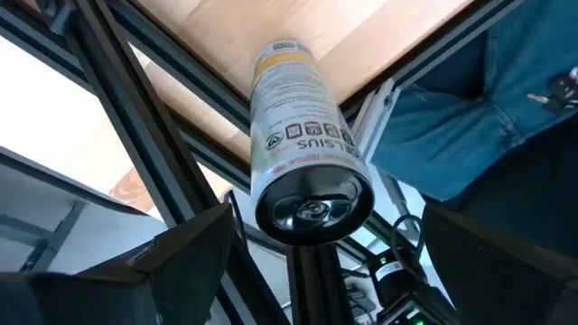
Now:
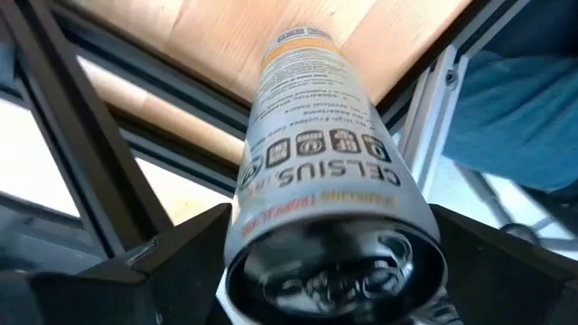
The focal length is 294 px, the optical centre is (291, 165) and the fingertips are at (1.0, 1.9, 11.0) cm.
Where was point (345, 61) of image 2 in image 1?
[323, 77]
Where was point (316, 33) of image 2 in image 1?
[303, 50]
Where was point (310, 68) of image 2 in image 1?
[304, 79]
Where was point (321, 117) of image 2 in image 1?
[317, 115]
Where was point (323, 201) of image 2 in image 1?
[323, 158]
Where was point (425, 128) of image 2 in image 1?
[365, 135]
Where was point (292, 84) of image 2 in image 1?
[294, 88]
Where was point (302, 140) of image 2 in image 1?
[308, 126]
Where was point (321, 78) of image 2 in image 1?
[312, 88]
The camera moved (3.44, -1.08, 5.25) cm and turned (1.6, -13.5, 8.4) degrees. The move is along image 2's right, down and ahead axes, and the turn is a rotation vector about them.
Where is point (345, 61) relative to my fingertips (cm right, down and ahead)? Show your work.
In image 1: (323, 77)
Lens distortion: small
With the camera's turn undone = (323, 77) rotated by (-1.6, 13.5, -8.4) degrees = (382, 73)
Shift in x = 382 − 345 = 37 px
Pixels from centre = 382 − 291 = 91 px
Depth = (focal length × move right − pixels from centre × move ahead) ÷ shift = (294 × 3.44 − 91 × 5.25) ÷ 37 = (1011.36 − 477.75) ÷ 37 = 533.61 ÷ 37 = 14.4 cm
Right of the camera = (x − centre x) × depth ÷ focal length = (345 − 291) × 14.4 ÷ 294 = 2.6 cm
Down from the camera = (y − centre y) × depth ÷ focal length = (61 − 165) × 14.4 ÷ 294 = -5.1 cm
From the fingertips = (right, down, depth) − fingertips = (2.6, -5.1, 14.4) − (1.0, 1.9, 11.0) = (1.6, -7.0, 3.4) cm
If I closed now, would that point be between the fingertips? no
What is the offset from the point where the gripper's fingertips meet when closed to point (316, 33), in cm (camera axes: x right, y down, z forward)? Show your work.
In image 1: (303, 50)
Lens distortion: small
With the camera's turn undone = (303, 50) rotated by (-1.6, 13.5, -8.4) degrees = (357, 50)
Shift in x = 357 − 316 = 41 px
Pixels from centre = 357 − 291 = 66 px
Depth = (focal length × move right − pixels from centre × move ahead) ÷ shift = (294 × 3.44 − 66 × 5.25) ÷ 41 = (1011.36 − 346.5) ÷ 41 = 664.86 ÷ 41 = 16.2 cm
Right of the camera = (x − centre x) × depth ÷ focal length = (316 − 291) × 16.2 ÷ 294 = 1.4 cm
Down from the camera = (y − centre y) × depth ÷ focal length = (33 − 165) × 16.2 ÷ 294 = -7.3 cm
From the fingertips = (right, down, depth) − fingertips = (1.4, -7.3, 16.2) − (1.0, 1.9, 11.0) = (0.4, -9.2, 5.2) cm
If I closed now, would that point be between the fingertips? no
